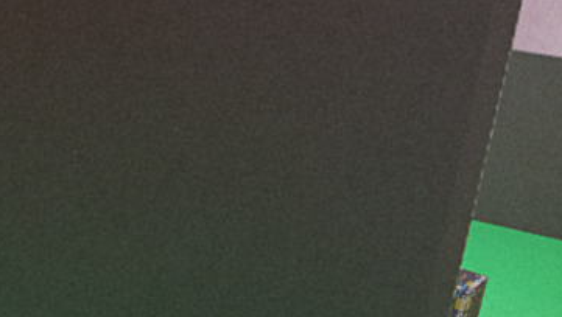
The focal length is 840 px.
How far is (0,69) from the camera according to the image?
1.261 feet

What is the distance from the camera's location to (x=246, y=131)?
351mm

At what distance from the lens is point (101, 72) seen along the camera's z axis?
367 mm

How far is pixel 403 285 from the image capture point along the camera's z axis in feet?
1.129

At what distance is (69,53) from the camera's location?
0.370m
